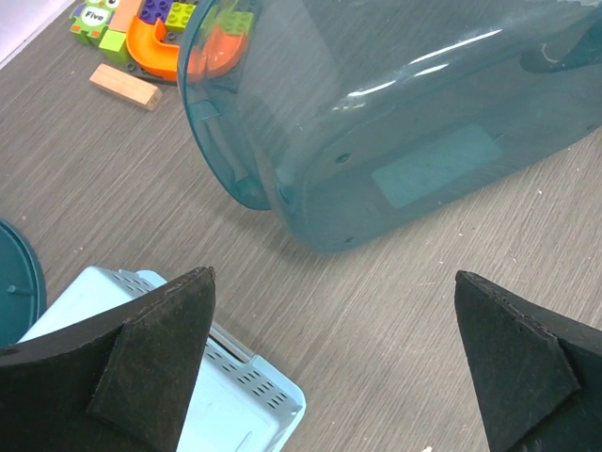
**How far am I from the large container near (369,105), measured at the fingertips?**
8.8 centimetres

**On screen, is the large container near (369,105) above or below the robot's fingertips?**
above

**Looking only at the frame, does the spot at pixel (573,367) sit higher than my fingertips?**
no

